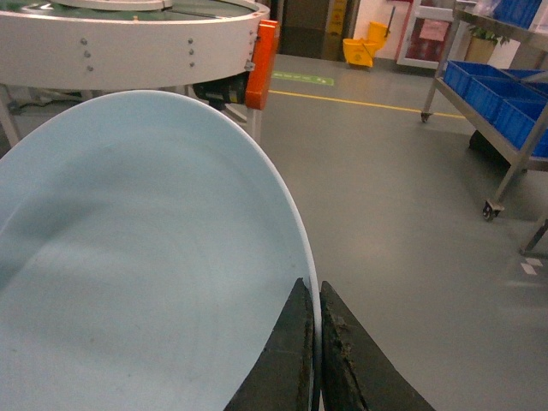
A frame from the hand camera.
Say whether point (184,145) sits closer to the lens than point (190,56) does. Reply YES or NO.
YES

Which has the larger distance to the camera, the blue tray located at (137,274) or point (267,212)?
the blue tray located at (137,274)

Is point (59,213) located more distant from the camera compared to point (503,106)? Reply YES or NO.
NO

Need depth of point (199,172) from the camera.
approx. 0.130 m

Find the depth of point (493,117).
approx. 2.014 m

